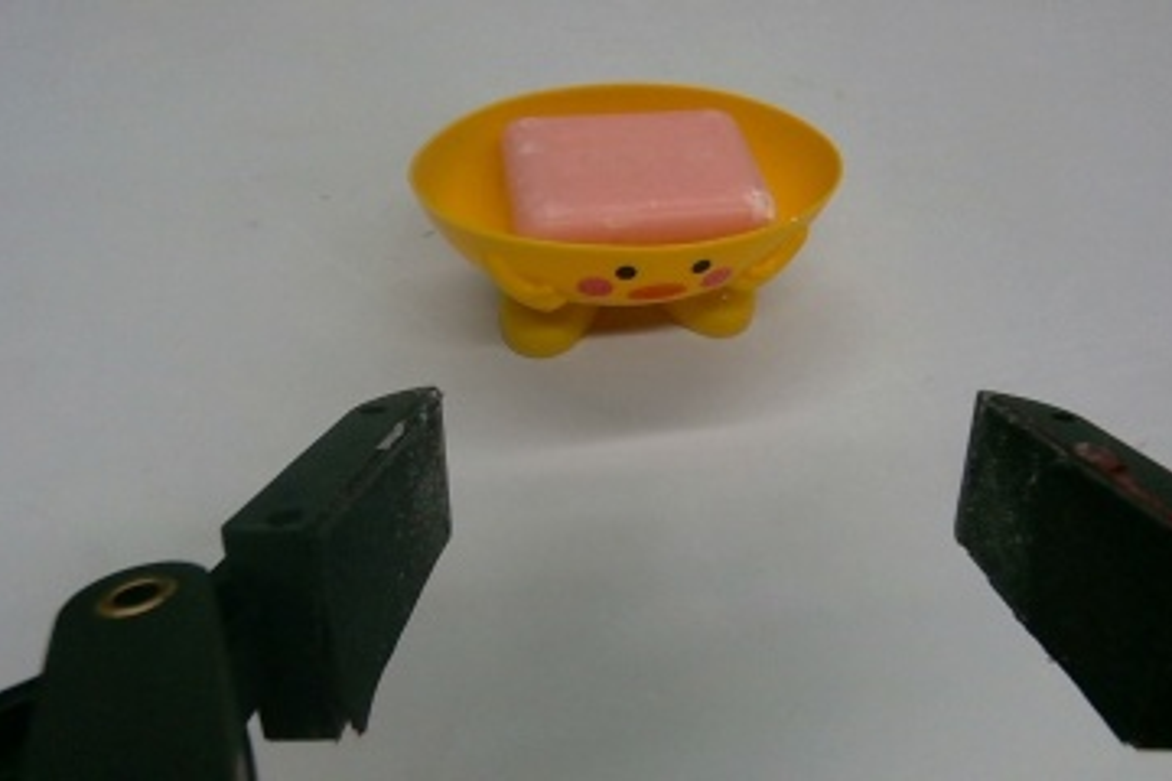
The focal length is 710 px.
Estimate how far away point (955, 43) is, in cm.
37.9
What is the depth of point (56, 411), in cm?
20.5
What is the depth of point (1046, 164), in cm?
32.3
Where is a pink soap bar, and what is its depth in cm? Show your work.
Position in the image: (616, 177)
Endpoints: (506, 177), (760, 177)
Apparent size = 760 - 506 = 254 px
Real size: about 7.4 cm
Distance from the camera = focal length * real size / apparent size = 710 * 7.4 / 254 = 20.7 cm
